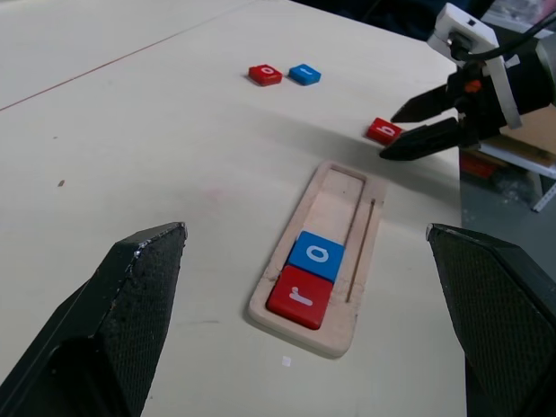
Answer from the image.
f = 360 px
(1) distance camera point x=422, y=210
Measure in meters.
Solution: around 0.305 m
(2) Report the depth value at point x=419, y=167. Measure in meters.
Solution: around 0.357 m
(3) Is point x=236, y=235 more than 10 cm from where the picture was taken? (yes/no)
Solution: yes
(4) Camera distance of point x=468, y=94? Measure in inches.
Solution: around 11.8 in
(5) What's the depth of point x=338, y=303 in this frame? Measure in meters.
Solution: around 0.214 m
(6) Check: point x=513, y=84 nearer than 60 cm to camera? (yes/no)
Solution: yes
